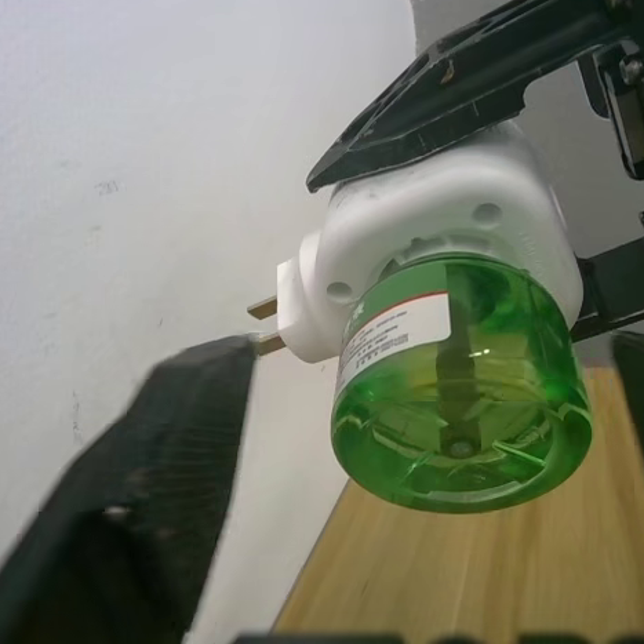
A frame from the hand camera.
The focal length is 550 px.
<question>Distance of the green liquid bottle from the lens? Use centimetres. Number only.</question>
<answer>8.6</answer>
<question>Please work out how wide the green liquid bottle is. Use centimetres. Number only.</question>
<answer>3.9</answer>
